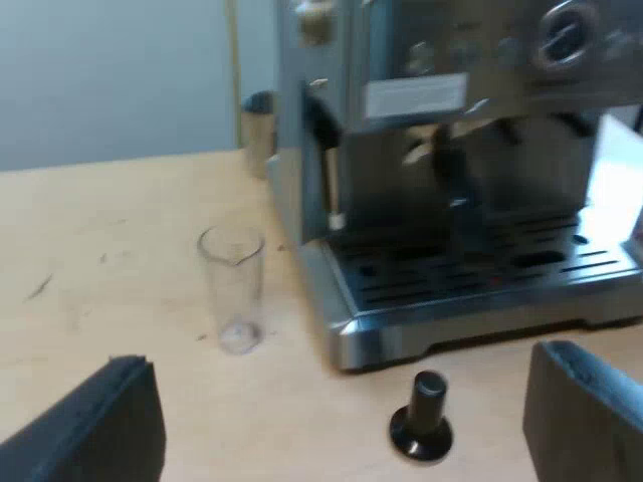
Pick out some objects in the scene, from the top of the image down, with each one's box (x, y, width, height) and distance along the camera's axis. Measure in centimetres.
- silver espresso machine: [268, 0, 375, 371]; 56.6 cm
- metal cylinder: [242, 91, 34, 88]; 72.1 cm
- clear glass cup: [198, 227, 66, 127]; 51.3 cm
- black tamper: [389, 372, 64, 90]; 46.0 cm

